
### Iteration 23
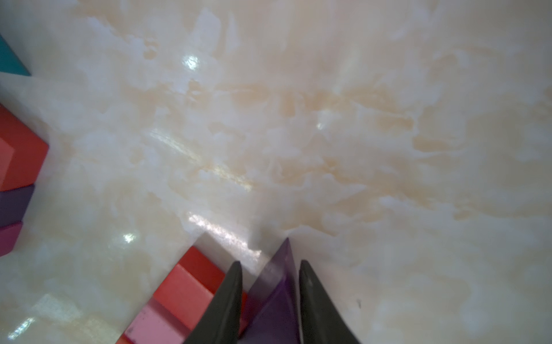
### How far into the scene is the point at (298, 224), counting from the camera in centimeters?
10.2

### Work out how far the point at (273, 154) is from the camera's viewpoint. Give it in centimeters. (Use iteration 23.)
9.7

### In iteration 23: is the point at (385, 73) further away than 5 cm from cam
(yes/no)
Yes


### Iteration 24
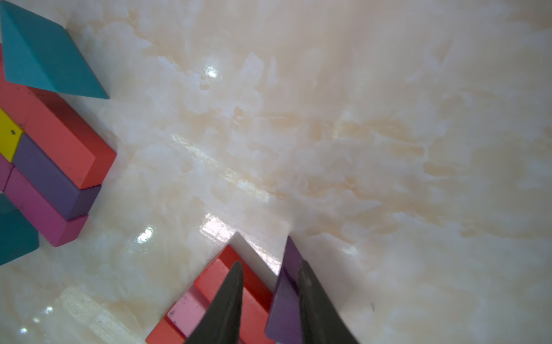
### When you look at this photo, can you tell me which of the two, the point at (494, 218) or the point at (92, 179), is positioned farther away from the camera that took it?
point at (92, 179)

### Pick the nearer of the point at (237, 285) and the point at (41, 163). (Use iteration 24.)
point at (237, 285)

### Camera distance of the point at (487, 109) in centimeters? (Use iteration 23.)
8.1

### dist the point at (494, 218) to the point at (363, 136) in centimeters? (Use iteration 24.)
7.6

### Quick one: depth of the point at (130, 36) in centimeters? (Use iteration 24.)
12.5

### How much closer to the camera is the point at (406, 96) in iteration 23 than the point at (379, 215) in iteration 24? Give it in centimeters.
2.6

